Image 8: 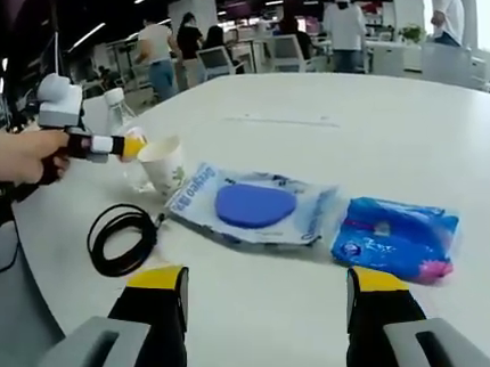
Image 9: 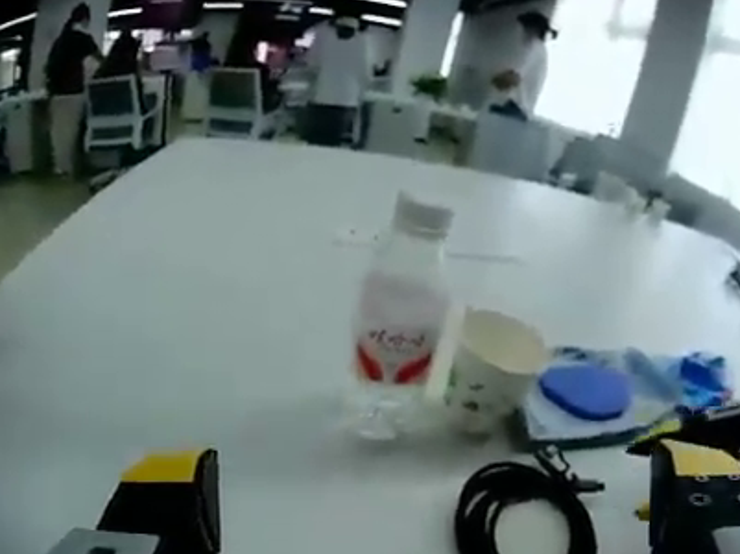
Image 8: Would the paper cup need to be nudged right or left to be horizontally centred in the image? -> right
